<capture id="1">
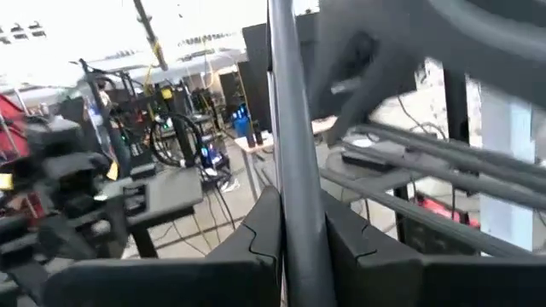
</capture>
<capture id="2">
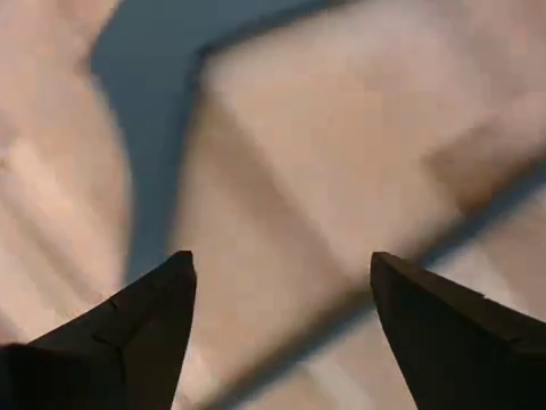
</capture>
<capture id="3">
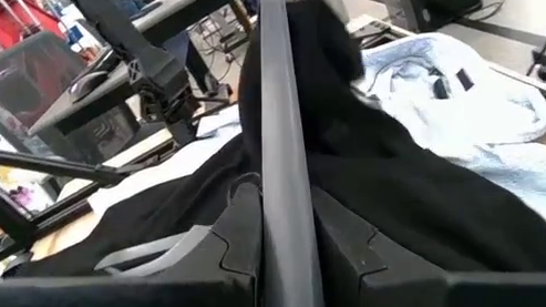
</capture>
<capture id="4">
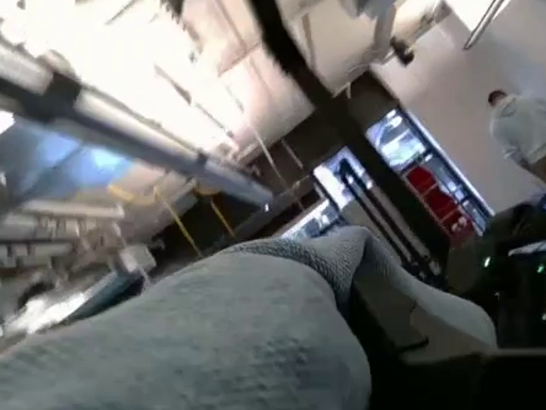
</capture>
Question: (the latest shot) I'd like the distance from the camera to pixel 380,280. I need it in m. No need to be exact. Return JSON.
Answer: {"answer_m": 0.08}

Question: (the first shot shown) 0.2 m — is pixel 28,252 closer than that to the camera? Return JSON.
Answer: {"answer": false}

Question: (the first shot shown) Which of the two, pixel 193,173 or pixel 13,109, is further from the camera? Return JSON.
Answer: {"answer": "pixel 13,109"}

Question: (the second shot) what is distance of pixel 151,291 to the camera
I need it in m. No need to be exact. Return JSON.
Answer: {"answer_m": 0.07}

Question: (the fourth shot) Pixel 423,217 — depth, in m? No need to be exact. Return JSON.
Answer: {"answer_m": 0.58}

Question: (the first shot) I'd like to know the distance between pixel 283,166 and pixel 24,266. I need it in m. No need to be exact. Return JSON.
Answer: {"answer_m": 0.44}

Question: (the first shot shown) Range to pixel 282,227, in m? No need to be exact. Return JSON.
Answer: {"answer_m": 0.08}

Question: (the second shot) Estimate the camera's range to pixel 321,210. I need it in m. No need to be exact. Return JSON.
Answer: {"answer_m": 0.14}

